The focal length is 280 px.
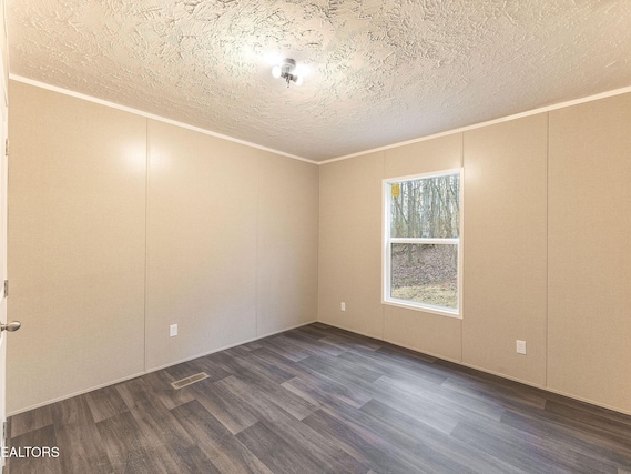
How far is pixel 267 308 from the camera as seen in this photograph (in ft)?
12.5

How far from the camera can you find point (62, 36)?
1677 mm

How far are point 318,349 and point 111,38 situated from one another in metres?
3.31

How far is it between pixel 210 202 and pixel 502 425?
3.31 m

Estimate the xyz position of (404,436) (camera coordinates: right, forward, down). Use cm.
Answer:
(61, 195, 137)

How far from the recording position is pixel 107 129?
252cm

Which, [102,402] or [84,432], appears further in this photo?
[102,402]

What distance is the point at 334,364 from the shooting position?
300 centimetres

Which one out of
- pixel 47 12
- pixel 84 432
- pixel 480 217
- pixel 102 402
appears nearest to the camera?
pixel 47 12

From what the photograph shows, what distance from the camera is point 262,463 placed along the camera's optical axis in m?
1.71

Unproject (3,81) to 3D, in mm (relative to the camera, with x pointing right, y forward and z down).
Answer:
(-1675, 1511, -833)

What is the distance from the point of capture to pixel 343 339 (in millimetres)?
3732

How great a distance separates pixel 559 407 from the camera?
226cm

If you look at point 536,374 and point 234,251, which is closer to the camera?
point 536,374

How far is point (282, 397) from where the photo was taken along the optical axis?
7.85 feet

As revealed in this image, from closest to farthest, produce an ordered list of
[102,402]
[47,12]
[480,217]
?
1. [47,12]
2. [102,402]
3. [480,217]

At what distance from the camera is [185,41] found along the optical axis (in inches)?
67.4

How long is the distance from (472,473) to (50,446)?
2622 millimetres

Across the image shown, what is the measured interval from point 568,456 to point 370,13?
2.87 meters

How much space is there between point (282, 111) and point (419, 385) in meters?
2.84

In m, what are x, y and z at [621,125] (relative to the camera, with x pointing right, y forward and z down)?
(2.38, 2.22, -0.86)

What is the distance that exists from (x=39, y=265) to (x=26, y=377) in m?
0.85

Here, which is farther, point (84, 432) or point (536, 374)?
point (536, 374)
